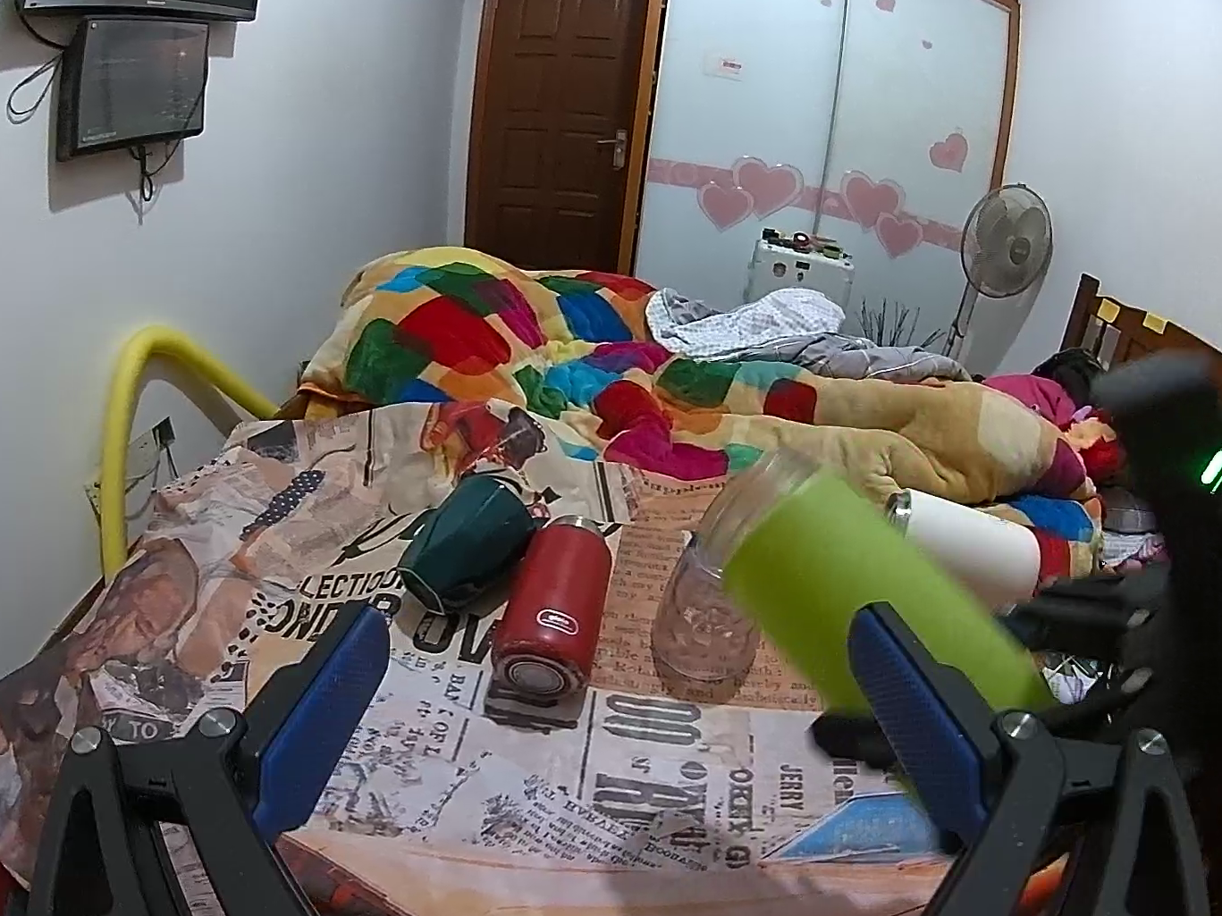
Query: x, y, z in cm of the red bottle relative to the camera (x right, y down, z forward)?
Result: (-4.1, 10.5, 29.2)
Query: Give the 3D coordinates of the dark green cup relative to the camera origin, in cm, with the axis convention x right, y down, z forward.
Result: (-9.5, 5.8, 35.6)
